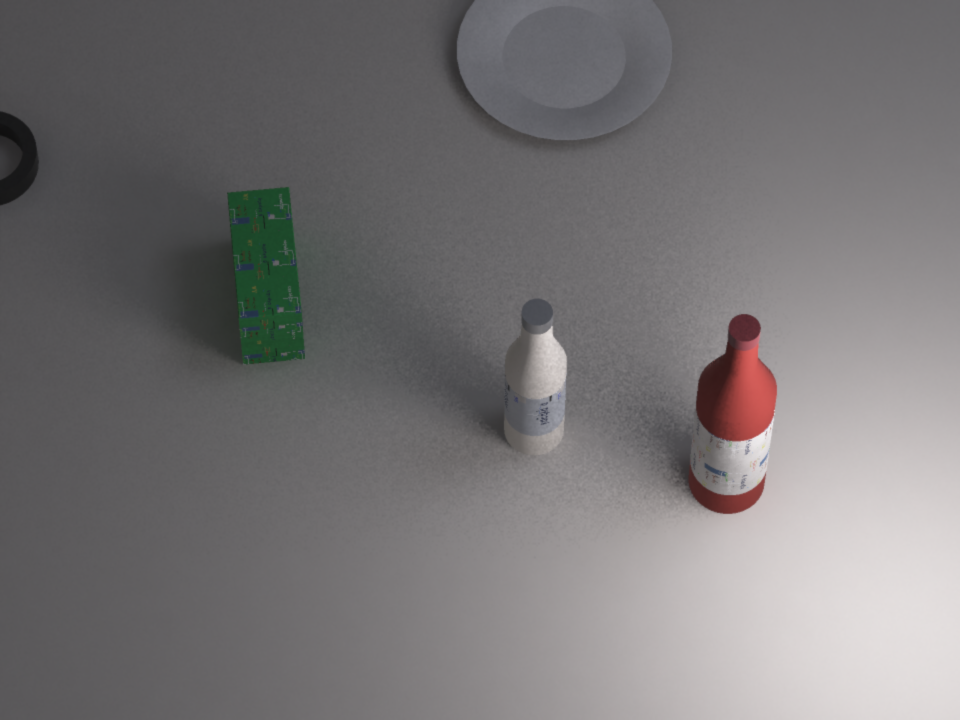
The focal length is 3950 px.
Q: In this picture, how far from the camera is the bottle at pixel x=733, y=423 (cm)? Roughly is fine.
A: 376
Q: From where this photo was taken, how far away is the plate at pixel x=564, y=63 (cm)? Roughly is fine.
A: 418
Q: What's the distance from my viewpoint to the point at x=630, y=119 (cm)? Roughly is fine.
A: 413
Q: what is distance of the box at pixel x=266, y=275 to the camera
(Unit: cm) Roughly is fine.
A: 395
